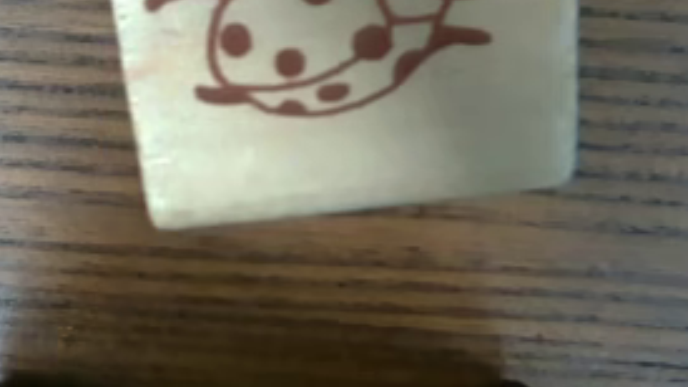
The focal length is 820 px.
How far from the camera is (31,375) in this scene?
95 mm

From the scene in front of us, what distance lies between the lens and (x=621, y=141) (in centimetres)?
9.2

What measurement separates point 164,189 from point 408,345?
5.0 cm

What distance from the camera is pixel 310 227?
0.301ft

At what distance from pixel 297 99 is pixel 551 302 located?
5.5cm

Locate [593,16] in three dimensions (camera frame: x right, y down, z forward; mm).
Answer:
(26, -19, 87)

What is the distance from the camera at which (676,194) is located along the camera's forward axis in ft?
0.31

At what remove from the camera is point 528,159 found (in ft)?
0.19

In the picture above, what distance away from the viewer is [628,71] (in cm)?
9.0

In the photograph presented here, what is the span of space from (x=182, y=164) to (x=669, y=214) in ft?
0.20

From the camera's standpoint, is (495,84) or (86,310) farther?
(86,310)

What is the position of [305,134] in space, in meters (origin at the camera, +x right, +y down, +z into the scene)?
(-0.003, -0.004, 0.056)

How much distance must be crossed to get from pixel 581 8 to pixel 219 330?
2.10 inches

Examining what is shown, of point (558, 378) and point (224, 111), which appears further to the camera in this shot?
point (558, 378)

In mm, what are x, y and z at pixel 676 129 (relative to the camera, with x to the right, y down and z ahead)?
(36, -7, 92)

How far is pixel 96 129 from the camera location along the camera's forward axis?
0.280ft

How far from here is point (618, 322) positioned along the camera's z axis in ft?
0.33

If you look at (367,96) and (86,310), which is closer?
(367,96)

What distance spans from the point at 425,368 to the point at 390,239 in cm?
1.7

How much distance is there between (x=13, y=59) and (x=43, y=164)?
0.01m

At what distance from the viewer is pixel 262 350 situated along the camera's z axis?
0.10 meters
